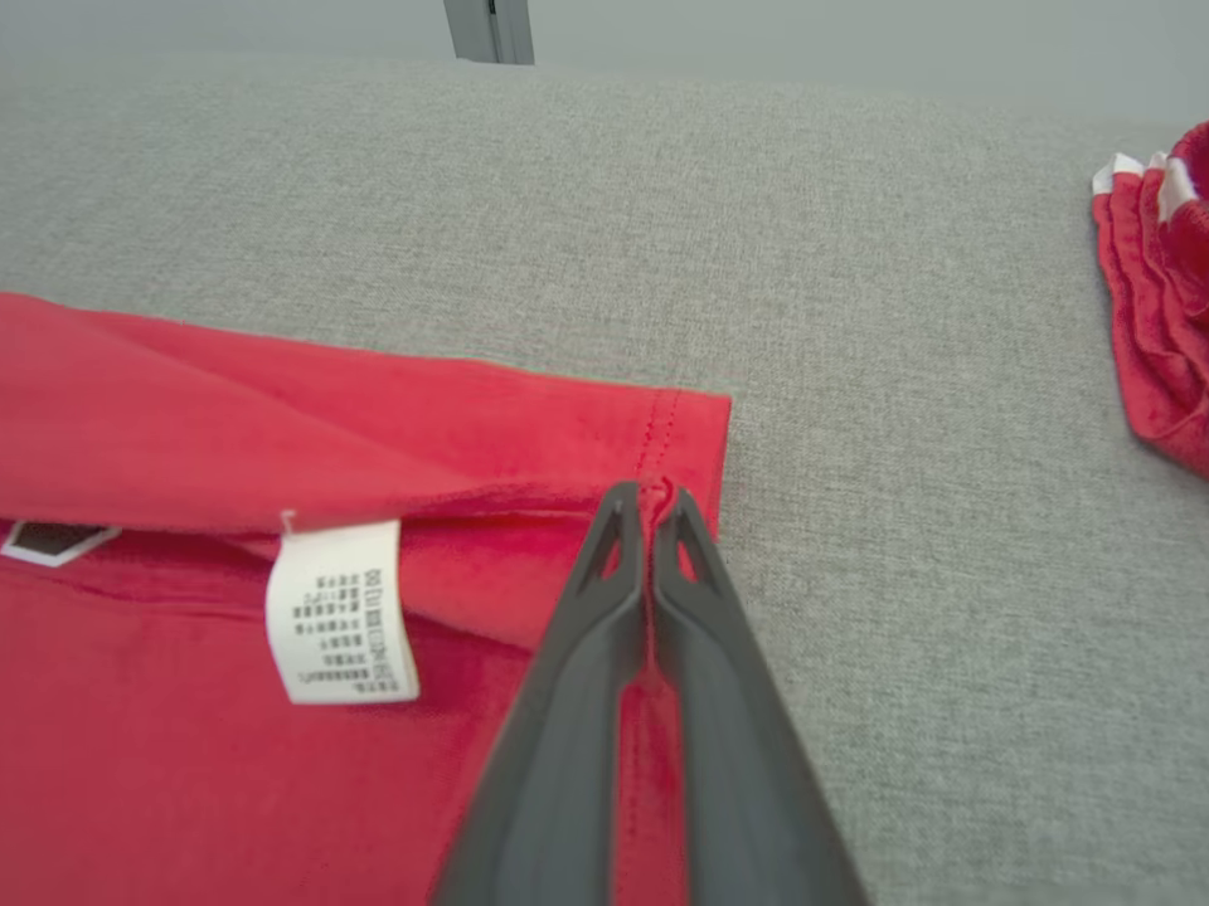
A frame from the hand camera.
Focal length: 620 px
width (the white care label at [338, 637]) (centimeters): 2.4
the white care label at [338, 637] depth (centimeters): 10.6
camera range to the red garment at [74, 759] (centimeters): 12.0
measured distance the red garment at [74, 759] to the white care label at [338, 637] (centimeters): 7.0
